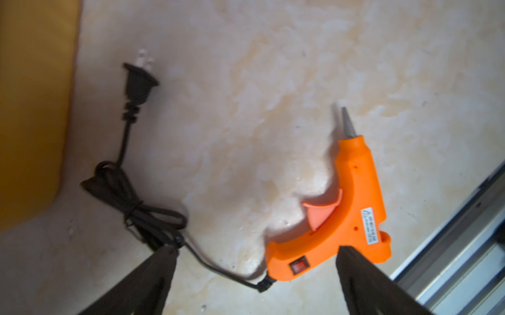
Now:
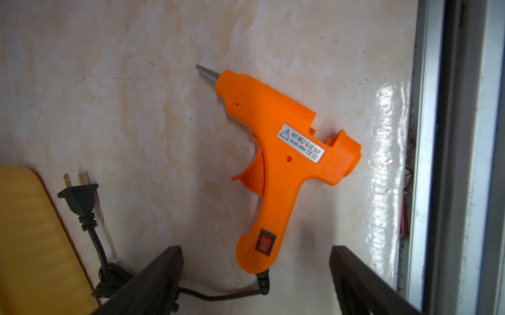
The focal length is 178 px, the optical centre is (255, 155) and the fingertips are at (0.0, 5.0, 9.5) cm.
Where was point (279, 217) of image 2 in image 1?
[320, 256]
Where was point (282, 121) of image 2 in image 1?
[371, 205]
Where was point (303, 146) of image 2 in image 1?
[369, 229]
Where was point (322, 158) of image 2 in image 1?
[373, 245]
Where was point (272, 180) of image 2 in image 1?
[336, 232]
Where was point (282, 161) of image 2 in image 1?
[351, 225]
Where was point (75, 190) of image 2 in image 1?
[145, 75]
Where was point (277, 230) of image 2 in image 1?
[313, 263]
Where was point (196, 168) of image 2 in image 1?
[271, 164]
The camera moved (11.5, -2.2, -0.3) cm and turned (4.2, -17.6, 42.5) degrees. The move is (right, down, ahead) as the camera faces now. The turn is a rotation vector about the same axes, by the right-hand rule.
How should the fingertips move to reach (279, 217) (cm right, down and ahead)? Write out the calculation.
Same point in image 1: (320, 256)
Lens distortion: small
Corrected for the turn = (320, 256) rotated by (-4.2, 17.6, -42.5) degrees = (471, 185)
Parallax in x = 471 - 279 = 192 px
Pixels from centre = 471 - 255 = 216 px
Depth = (focal length × move right - pixels from centre × move ahead) / parallax = (178 × 11.5 - 216 × (-0.3)) / 192 = (2047 - (-64.8)) / 192 = 2111.8 / 192 = 11.0 cm
Right of the camera ≈ 1.5 cm
Down from the camera ≈ 3.6 cm
From the fingertips = (right, down, depth) - fingertips = (1.5, 3.6, 11.0) - (0.0, 5.0, 9.5) = (1.5, -1.4, 1.5) cm
If I closed now, would that point be between the fingertips? no
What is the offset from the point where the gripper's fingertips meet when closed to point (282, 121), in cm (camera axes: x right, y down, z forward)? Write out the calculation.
Same point in image 1: (371, 205)
Lens distortion: small
Corrected for the turn = (371, 205) rotated by (-4.2, 17.6, -42.5) degrees = (480, 89)
Parallax in x = 480 - 282 = 198 px
Pixels from centre = 480 - 255 = 225 px
Depth = (focal length × move right - pixels from centre × move ahead) / parallax = (178 × 11.5 - 225 × (-0.3)) / 198 = (2047 - (-67.5)) / 198 = 2114.5 / 198 = 10.7 cm
Right of the camera ≈ 1.7 cm
Down from the camera ≈ -1.9 cm
From the fingertips = (right, down, depth) - fingertips = (1.7, -1.9, 10.7) - (0.0, 5.0, 9.5) = (1.7, -6.9, 1.2) cm
If I closed now, would that point be between the fingertips? no
